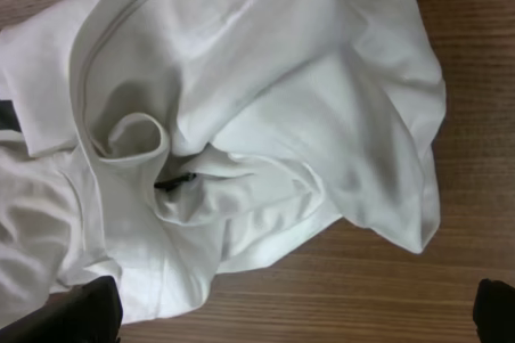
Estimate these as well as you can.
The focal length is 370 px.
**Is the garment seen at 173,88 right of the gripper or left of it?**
left

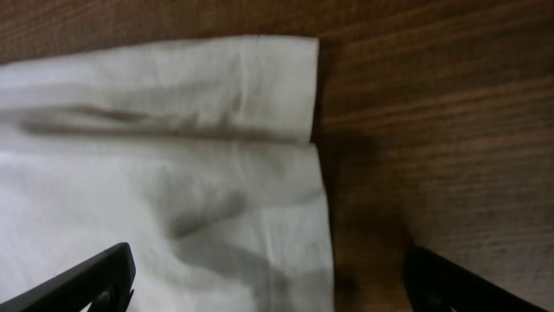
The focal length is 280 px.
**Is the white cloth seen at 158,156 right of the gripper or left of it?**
left

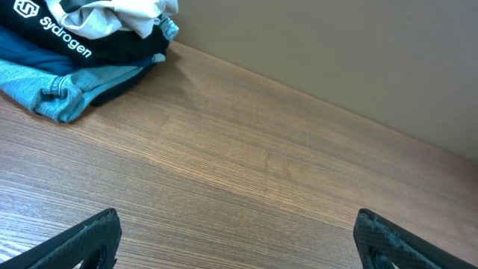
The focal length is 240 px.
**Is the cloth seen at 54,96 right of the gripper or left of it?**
left

